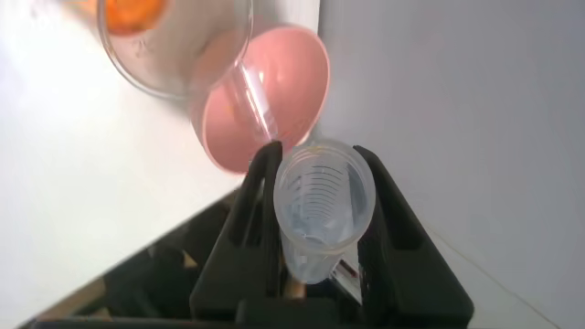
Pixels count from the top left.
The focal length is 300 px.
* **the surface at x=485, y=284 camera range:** 38 cm
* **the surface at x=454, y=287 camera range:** 7 cm
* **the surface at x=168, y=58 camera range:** 26 cm
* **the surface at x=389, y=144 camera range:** 38 cm
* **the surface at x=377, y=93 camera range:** 35 cm
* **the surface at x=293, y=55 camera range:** 30 cm
